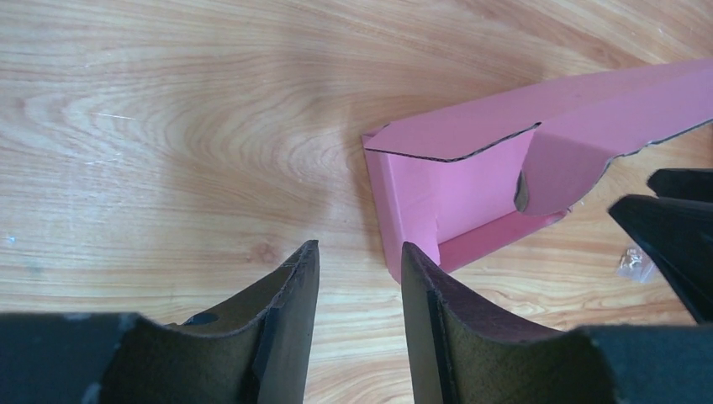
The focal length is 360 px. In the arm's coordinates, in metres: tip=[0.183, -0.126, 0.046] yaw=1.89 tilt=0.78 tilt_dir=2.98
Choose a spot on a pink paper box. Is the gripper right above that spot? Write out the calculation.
Pink paper box: at (483, 166)
Going straight down, the gripper lands at: (325, 222)
Error right in the image ≈ 0.100 m
Error up in the image ≈ 0.026 m
Image right, in the arm's axes = (cos(yaw), sin(yaw)) = (cos(1.89), sin(1.89)) = (-0.314, 0.949)
Image up, in the arm's axes = (-sin(yaw), cos(yaw)) = (-0.949, -0.314)
Move = error right · image right + error up · image up = 0.100 · (-0.314, 0.949) + 0.026 · (-0.949, -0.314) = (-0.056, 0.087) m
Goal = tip + move = (0.183, -0.126) + (-0.056, 0.087) = (0.127, -0.039) m
Distance to move = √((-0.056)² + 0.087²) = 0.103 m
Lined up (within 0.02 m)? 0.103 ≥ 0.02, so no
